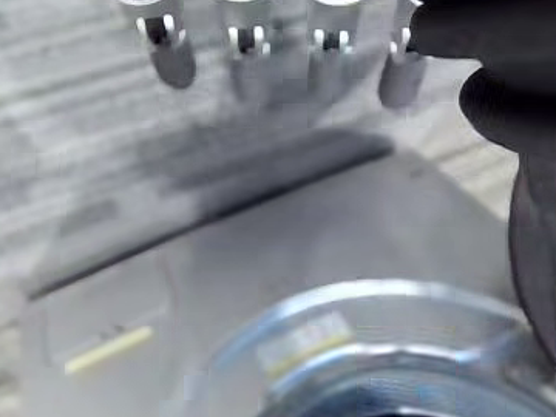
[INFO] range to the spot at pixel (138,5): 0.130 m
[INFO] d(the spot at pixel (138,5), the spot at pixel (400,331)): 0.356 m
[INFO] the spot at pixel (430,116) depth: 0.730 m
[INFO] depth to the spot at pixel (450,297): 0.422 m
